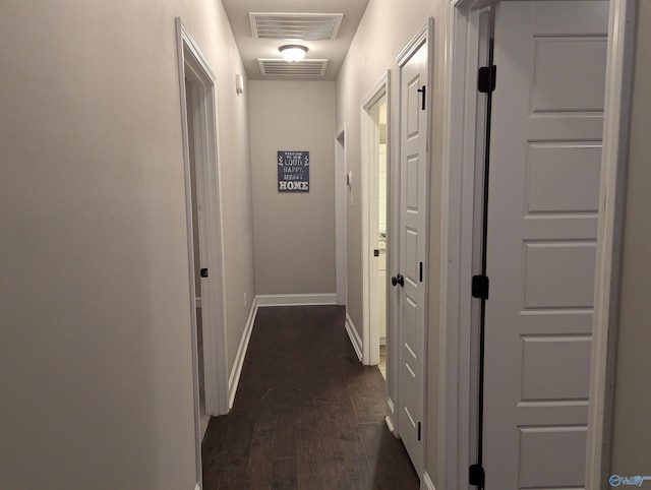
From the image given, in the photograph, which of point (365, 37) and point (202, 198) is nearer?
point (202, 198)

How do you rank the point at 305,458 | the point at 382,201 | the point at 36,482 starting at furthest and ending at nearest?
the point at 382,201 → the point at 305,458 → the point at 36,482

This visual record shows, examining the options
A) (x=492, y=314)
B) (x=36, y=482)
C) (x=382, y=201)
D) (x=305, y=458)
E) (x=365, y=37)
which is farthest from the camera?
(x=382, y=201)

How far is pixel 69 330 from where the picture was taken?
3.16 feet

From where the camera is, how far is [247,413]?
3125 millimetres

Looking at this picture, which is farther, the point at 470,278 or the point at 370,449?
the point at 370,449

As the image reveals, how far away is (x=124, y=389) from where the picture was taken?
127cm

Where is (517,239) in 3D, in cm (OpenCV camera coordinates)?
(74, -2, 181)

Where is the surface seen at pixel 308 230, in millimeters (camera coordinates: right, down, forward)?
(-217, -190, 6035)

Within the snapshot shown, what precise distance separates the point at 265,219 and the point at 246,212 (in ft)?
3.23

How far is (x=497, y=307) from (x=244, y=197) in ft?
11.3

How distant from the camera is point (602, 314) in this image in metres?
0.94

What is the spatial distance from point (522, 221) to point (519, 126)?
36cm

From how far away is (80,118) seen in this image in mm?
1025

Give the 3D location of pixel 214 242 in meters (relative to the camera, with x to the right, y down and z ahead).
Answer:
(-0.70, -0.02, 2.92)

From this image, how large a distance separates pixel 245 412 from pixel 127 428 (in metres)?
1.95

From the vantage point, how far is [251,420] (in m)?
3.03

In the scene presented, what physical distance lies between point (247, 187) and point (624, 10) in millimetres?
4587

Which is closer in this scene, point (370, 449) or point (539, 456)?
point (539, 456)

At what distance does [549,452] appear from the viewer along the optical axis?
1.90 metres

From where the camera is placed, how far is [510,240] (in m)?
1.80

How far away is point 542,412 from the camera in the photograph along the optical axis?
74.1 inches

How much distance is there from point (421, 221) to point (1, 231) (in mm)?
1752
